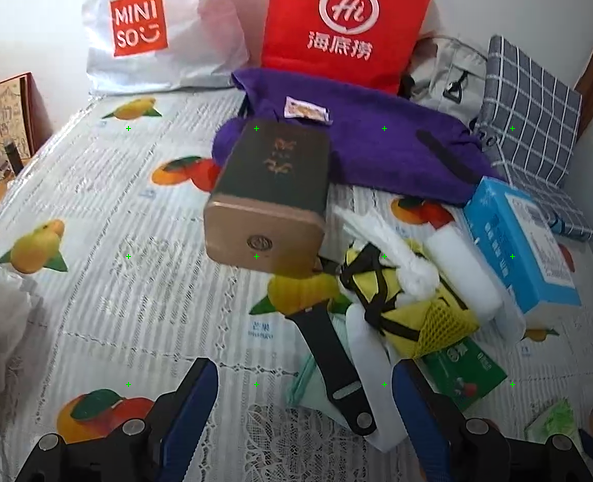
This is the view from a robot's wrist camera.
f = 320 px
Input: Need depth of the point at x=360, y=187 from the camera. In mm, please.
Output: approximately 328 mm
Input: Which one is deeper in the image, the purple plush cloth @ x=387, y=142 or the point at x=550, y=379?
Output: the purple plush cloth @ x=387, y=142
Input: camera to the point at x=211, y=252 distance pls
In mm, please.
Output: approximately 229 mm
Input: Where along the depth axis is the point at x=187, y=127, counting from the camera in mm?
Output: approximately 353 mm
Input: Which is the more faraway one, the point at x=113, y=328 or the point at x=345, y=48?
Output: the point at x=345, y=48
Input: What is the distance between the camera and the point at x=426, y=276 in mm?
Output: approximately 195 mm
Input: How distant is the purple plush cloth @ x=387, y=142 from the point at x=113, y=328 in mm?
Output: approximately 385 mm
